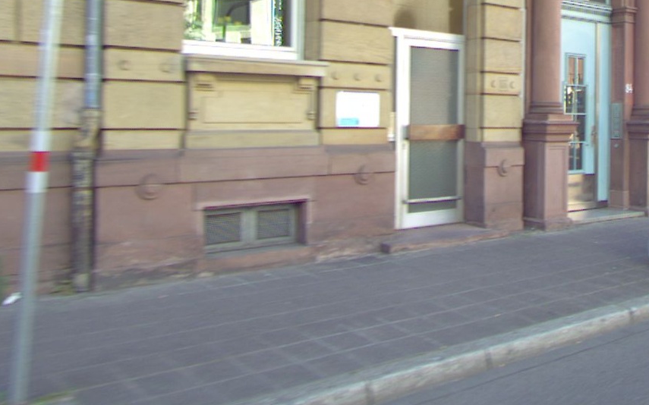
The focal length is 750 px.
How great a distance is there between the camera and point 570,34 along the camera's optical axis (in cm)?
975

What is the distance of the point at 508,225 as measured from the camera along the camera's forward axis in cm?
868

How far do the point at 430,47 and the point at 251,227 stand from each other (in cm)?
291

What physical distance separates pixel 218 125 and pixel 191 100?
32cm

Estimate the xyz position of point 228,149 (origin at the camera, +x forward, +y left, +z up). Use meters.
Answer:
(6.66, 0.81, 0.45)

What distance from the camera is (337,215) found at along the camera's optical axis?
737cm

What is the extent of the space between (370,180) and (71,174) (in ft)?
9.10

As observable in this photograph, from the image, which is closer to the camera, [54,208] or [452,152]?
[54,208]

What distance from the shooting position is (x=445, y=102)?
8518 millimetres

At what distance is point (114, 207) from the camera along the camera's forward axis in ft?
20.4

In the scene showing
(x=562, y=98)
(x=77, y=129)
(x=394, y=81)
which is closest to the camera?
(x=77, y=129)

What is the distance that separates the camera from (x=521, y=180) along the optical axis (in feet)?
28.7

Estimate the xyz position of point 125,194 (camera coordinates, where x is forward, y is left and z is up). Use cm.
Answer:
(623, 154, 8)

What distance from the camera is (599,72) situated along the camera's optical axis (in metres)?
10.1

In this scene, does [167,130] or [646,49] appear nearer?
[167,130]

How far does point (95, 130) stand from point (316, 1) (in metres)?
2.33

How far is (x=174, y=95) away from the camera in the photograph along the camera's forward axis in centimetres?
638

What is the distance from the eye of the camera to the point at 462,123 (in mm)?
8544

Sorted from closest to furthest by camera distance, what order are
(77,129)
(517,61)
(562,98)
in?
(77,129)
(517,61)
(562,98)

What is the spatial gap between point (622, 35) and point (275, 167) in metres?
5.95

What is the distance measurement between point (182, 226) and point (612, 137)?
6608mm

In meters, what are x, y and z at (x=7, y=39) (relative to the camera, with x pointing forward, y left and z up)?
(5.86, 2.33, 1.18)

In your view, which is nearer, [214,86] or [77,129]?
[77,129]
